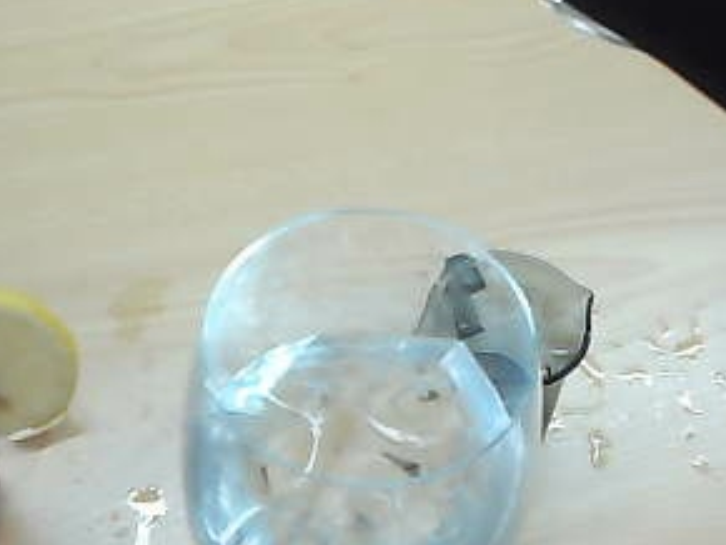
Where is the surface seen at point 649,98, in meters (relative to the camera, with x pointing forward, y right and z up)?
(0.553, 0.140, 0.085)

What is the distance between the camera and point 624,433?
43.6 centimetres

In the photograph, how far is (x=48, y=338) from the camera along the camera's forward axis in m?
0.332

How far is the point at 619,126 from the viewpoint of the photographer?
0.540 m

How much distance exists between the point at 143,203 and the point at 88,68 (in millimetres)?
93

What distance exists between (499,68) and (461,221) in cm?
10.3

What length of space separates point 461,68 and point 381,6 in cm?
6.1

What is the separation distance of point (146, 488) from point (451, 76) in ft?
0.844

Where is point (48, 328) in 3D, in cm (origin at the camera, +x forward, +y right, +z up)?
(33.1, -9.1, -1.6)

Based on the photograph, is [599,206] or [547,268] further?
[599,206]

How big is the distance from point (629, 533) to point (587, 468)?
28 millimetres

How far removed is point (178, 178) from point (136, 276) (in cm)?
5.6

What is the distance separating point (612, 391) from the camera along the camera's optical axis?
1.469ft

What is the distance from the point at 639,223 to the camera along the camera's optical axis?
0.503 meters

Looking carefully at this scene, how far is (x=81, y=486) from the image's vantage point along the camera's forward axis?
0.413 m

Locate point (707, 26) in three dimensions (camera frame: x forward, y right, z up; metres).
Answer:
(0.198, 0.061, 0.043)

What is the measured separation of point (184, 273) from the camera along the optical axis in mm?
475

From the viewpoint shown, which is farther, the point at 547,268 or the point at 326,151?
the point at 326,151

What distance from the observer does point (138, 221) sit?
0.491m

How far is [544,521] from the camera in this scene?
413 mm
